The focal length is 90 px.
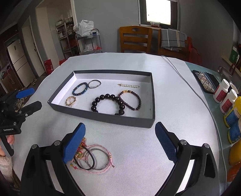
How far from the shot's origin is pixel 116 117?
180mm

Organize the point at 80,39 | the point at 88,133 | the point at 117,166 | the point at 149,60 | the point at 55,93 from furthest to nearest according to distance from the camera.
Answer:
the point at 80,39
the point at 149,60
the point at 55,93
the point at 88,133
the point at 117,166

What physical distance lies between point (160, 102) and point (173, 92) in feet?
0.221

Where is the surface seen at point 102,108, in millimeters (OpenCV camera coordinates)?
(-44, 26, 238)

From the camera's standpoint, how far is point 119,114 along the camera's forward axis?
0.214 meters

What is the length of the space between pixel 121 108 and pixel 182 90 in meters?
0.221

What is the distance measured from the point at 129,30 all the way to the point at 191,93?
3.491 feet

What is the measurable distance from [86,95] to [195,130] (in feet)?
1.096

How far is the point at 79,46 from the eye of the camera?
1.216m

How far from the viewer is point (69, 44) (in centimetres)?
178.7

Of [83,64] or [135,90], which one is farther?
[83,64]

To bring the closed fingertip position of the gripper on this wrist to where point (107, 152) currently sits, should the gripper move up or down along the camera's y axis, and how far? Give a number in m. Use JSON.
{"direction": "down", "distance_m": 0.071}

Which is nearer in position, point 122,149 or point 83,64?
point 122,149

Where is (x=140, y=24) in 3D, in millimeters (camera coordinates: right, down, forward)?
(284, -972, 899)

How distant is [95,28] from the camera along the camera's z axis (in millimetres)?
955

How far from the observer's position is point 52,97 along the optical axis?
23.6cm

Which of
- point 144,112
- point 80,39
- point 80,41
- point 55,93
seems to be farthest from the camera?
point 80,41

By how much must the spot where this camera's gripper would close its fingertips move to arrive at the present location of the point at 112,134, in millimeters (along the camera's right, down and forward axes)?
(-17, 40, 63)

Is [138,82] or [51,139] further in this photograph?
[138,82]

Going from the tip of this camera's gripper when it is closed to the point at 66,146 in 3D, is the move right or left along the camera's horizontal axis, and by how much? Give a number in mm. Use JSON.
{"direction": "left", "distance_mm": 46}

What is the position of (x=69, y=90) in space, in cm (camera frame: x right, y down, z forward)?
(-18.4, -3.1, 30.6)

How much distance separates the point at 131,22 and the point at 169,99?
1.158 meters

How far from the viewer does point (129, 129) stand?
0.648 ft

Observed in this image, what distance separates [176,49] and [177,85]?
852mm

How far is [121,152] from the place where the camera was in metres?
0.163

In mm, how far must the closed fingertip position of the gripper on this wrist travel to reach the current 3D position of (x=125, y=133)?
74

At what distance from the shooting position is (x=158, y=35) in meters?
0.799
